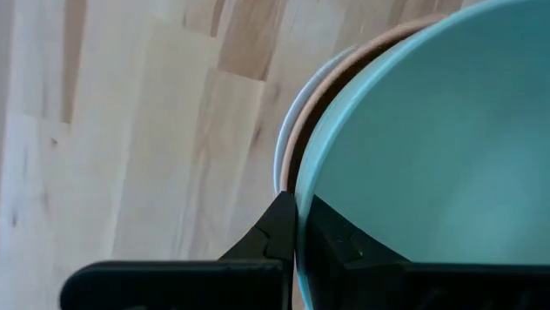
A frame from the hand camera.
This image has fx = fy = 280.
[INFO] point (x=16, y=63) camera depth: 20.0 cm.
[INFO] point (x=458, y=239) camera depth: 13.4 cm.
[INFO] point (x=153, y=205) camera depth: 23.2 cm.
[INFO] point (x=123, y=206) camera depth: 23.0 cm.
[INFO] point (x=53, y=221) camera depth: 22.7 cm.
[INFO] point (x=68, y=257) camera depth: 23.4 cm.
